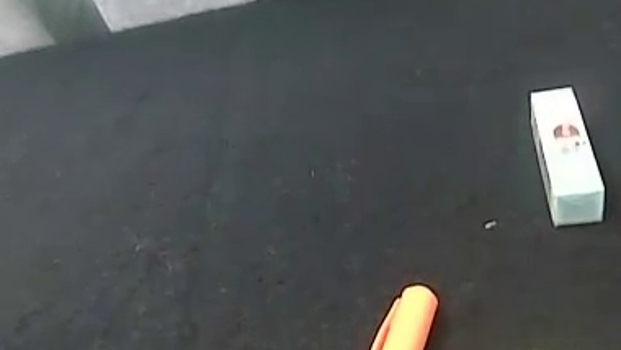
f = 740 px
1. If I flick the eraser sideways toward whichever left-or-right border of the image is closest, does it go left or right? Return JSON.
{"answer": "right"}
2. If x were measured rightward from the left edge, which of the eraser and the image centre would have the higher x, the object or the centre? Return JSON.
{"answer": "the object"}
